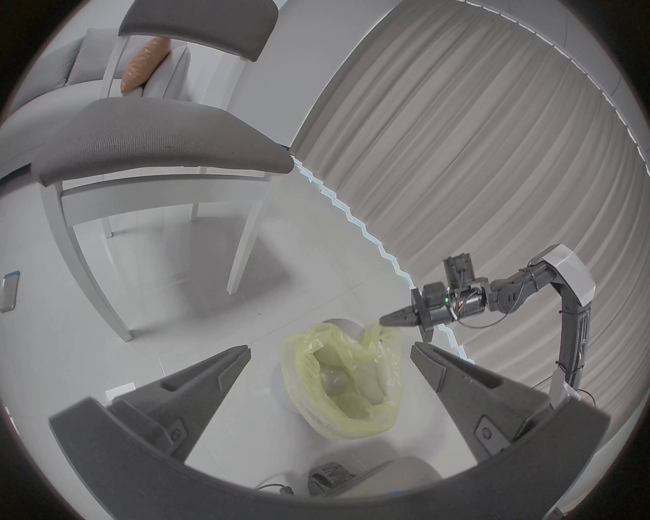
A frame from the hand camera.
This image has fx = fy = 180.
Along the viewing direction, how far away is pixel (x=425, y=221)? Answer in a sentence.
Relative to the camera, pixel (x=425, y=221) sits at a depth of 120 centimetres.
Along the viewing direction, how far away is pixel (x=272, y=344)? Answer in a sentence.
Relative to the camera, pixel (x=272, y=344) sits at a depth of 49 centimetres.
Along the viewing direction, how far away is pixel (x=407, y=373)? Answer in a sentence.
Relative to the camera, pixel (x=407, y=373) sits at a depth of 69 centimetres.
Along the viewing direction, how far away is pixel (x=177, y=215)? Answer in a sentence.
Relative to the camera, pixel (x=177, y=215) sits at a depth of 56 centimetres.
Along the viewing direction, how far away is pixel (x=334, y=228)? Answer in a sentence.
Relative to the camera, pixel (x=334, y=228) sits at a depth of 125 centimetres.
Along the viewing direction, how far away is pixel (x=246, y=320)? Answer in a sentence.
Relative to the camera, pixel (x=246, y=320) sits at a depth of 49 centimetres.
